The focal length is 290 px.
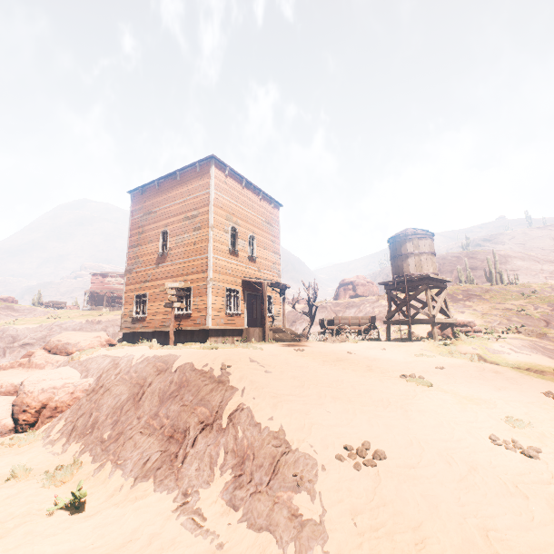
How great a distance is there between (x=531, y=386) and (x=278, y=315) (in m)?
15.0

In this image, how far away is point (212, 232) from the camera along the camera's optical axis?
16.8 metres

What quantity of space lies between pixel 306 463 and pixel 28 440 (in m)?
8.52

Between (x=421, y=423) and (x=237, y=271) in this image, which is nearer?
(x=421, y=423)

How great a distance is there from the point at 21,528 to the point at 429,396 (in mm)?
8882

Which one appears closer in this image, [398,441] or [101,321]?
[398,441]

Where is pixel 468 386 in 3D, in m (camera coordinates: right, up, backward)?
(5.93, -3.39, -9.13)

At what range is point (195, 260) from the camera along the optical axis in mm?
16925

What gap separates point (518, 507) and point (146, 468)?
617cm

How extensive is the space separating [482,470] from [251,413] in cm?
408

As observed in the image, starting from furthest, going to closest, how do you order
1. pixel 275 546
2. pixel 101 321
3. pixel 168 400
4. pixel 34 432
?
1. pixel 101 321
2. pixel 34 432
3. pixel 168 400
4. pixel 275 546

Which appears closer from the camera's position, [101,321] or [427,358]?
[427,358]

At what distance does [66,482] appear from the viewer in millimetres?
6044

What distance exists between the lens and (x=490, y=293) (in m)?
29.3

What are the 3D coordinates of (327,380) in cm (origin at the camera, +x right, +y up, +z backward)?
(143, -298, -838)

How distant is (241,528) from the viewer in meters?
4.17

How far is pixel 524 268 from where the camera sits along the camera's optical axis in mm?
51643

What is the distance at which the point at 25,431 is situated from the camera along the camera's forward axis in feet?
29.5

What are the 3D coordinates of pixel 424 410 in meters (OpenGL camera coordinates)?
(3.52, -3.18, -7.02)

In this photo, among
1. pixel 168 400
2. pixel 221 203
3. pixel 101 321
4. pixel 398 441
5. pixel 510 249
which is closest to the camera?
pixel 398 441

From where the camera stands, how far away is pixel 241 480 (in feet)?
16.0

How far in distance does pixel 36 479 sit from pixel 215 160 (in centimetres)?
1639

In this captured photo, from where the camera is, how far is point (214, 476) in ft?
16.8
